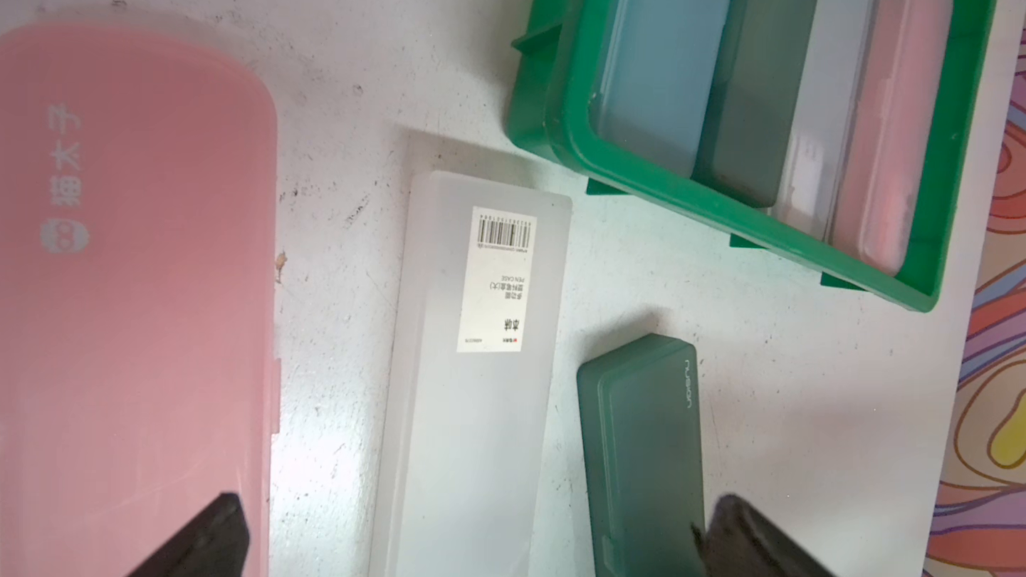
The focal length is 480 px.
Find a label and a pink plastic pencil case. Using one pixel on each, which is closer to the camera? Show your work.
Label: at (503, 231), depth ≈ 19.5 cm
Pink plastic pencil case: at (127, 130), depth ≈ 13.9 cm
Depths: 13.9 < 19.5
Answer: pink plastic pencil case
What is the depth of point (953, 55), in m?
0.361
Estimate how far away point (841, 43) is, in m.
0.328
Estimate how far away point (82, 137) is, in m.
0.133
